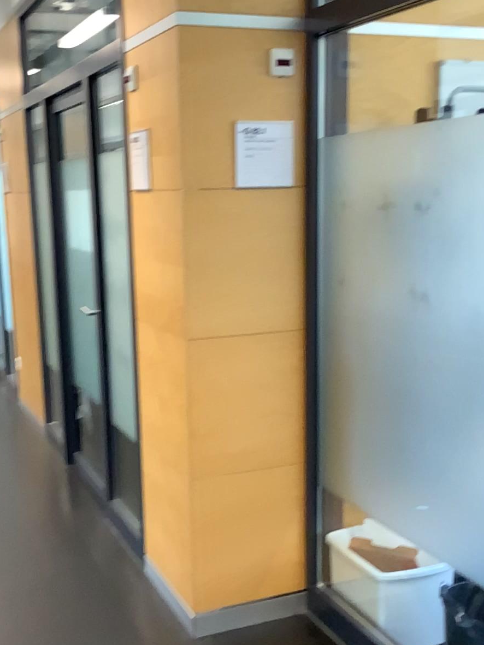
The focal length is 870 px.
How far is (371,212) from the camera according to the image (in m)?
2.87

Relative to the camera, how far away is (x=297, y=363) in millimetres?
3131

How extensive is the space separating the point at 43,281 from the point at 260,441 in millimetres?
2209

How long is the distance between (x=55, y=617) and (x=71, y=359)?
1740 millimetres

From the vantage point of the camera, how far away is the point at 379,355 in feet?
8.76

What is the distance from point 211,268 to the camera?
2937mm

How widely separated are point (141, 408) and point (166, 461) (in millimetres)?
209

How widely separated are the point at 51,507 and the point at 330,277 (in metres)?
2.10

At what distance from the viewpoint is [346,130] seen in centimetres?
308

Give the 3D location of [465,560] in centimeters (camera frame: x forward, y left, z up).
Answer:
(229, -59, -63)

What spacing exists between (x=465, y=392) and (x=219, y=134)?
1198mm

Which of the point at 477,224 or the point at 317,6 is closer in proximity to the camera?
the point at 477,224

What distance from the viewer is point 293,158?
301 centimetres

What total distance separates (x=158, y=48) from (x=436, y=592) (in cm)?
198

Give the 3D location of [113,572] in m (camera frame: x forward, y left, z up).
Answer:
(3.64, 0.55, -1.06)

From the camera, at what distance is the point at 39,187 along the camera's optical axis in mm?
4809

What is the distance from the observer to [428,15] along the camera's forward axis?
10.3 feet

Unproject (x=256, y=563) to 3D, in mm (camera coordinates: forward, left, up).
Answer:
(3167, -53, -888)

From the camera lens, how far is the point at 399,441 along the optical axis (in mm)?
2595
